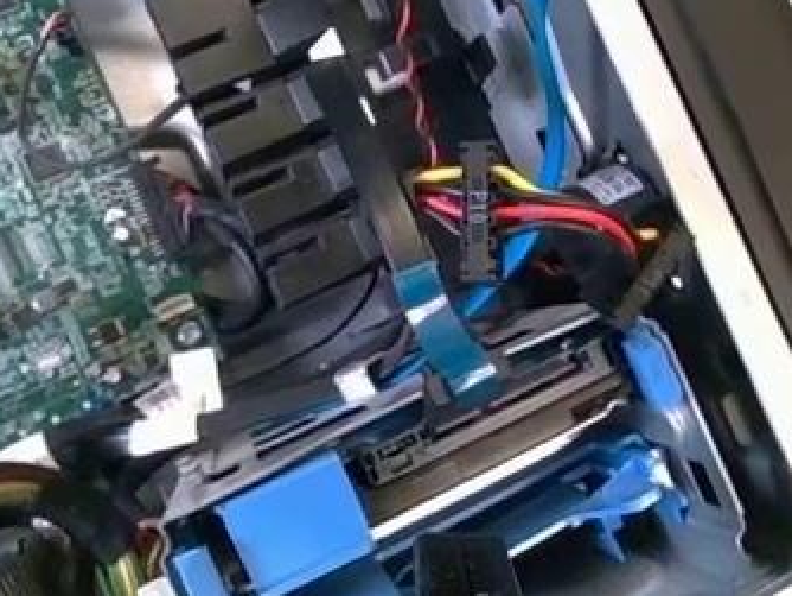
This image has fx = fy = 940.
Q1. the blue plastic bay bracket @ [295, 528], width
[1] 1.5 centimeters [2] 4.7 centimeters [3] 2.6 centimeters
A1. [3]

